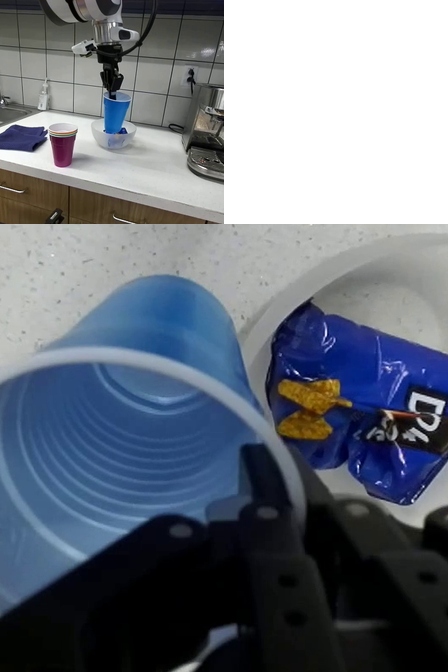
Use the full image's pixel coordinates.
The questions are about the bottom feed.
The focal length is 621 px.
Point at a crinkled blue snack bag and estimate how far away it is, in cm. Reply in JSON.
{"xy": [384, 391], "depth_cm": 35.7}
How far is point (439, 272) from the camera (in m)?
0.37
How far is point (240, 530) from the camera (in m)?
0.12
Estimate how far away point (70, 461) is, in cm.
21.0
